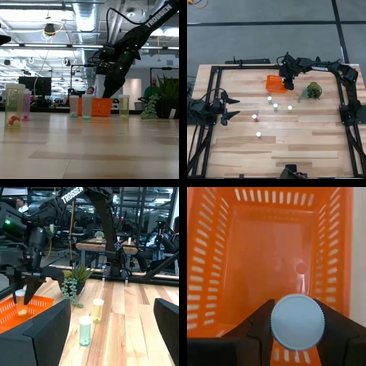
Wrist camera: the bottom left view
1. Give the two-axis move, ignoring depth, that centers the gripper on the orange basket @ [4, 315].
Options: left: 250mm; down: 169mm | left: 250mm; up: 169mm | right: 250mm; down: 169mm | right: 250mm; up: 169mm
left: 250mm; down: 169mm
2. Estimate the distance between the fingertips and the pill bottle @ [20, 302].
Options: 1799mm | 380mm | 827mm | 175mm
380mm
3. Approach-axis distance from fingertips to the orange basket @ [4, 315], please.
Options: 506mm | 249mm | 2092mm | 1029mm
249mm
